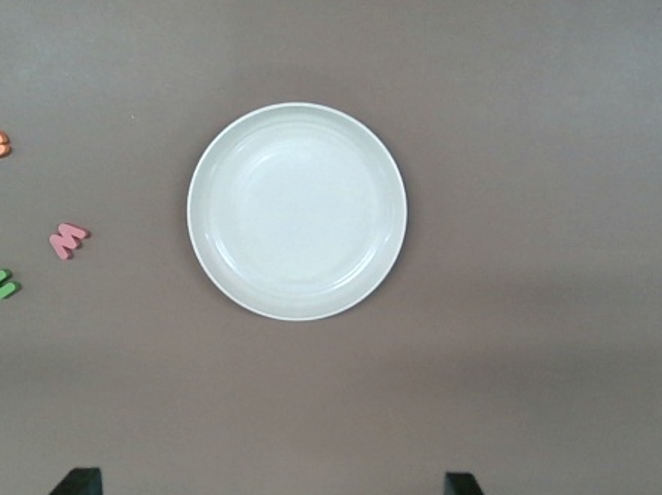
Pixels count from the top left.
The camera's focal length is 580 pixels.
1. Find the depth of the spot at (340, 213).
54.7cm
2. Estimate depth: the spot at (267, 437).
59.2cm
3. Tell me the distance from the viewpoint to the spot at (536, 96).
53.8cm
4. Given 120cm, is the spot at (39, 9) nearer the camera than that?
yes
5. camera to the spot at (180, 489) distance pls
60.2cm
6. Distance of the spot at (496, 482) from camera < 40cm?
no
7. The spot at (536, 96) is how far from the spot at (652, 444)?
38.4cm
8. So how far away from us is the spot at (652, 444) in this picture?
60.5cm
